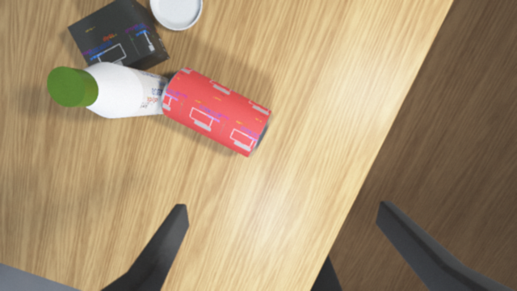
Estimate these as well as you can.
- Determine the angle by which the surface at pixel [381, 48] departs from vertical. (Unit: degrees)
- 90 deg
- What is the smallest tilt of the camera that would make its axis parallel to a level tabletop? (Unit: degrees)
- 78 deg
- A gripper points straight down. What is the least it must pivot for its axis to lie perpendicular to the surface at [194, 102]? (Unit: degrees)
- 6 deg
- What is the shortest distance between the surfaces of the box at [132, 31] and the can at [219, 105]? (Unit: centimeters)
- 4 cm
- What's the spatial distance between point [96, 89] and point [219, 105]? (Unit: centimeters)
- 11 cm
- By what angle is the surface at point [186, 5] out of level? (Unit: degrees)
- 0 deg
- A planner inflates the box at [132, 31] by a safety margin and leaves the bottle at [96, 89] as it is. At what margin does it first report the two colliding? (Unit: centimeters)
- 1 cm
